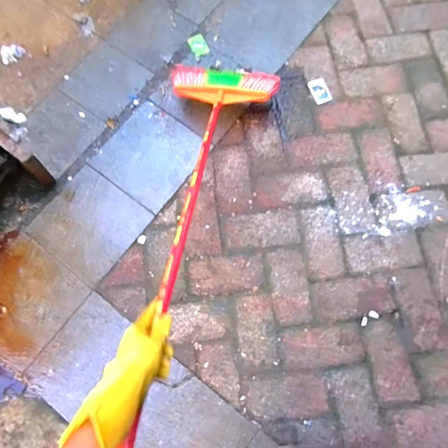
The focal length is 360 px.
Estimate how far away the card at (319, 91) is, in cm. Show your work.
Opposite edges: (314, 79), (325, 103)
Real span ≈ 9.1 cm
Span in the image = √((325 − 314)² + (103 − 79)²) = 26 px
Distance from the camera = focal length × real span / span in the image = 360 × 9.1 / 26 = 126.0 cm
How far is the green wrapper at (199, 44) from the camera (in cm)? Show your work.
Opposite edges: (193, 35), (203, 56)
Real span ≈ 8.3 cm
Span in the image = √((203 − 193)² + (56 − 35)²) = 23 px
Distance from the camera = focal length × real span / span in the image = 360 × 8.3 / 23 = 129.9 cm
